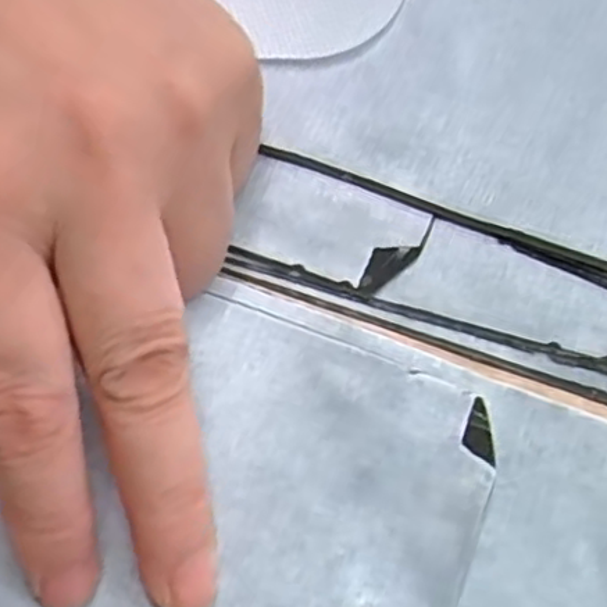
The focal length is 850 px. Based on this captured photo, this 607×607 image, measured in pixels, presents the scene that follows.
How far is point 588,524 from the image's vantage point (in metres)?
0.18

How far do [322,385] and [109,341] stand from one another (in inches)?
2.08

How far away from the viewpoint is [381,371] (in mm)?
193

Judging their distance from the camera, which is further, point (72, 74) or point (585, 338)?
point (585, 338)

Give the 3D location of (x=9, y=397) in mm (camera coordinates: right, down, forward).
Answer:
(-53, 17, 158)

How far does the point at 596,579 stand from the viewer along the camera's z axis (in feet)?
0.59

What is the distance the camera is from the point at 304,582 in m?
0.18

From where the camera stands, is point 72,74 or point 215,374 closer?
point 72,74

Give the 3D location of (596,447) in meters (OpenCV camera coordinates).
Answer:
(0.065, 0.032, 0.188)

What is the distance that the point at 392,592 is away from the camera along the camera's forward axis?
0.595 ft

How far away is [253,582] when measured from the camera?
185 mm

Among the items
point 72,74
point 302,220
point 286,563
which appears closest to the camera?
point 72,74

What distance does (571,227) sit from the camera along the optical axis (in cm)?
19.7

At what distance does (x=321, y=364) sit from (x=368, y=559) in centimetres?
4.3

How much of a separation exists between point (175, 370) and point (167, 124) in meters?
0.05

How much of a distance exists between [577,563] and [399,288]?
71mm

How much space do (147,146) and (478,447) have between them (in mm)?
95

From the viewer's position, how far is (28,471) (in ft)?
0.54

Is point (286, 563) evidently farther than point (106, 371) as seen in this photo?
Yes

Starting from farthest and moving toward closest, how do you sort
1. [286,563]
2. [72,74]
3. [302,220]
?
[302,220]
[286,563]
[72,74]

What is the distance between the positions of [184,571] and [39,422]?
0.137 feet

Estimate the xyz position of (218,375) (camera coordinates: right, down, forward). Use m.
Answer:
(-0.019, 0.016, 0.197)

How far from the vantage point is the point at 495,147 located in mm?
205
